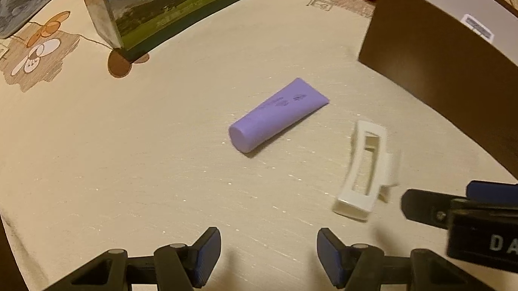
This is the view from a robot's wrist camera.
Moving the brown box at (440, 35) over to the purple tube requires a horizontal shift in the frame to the left.
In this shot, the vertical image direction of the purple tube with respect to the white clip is up.
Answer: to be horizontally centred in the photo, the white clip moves left.
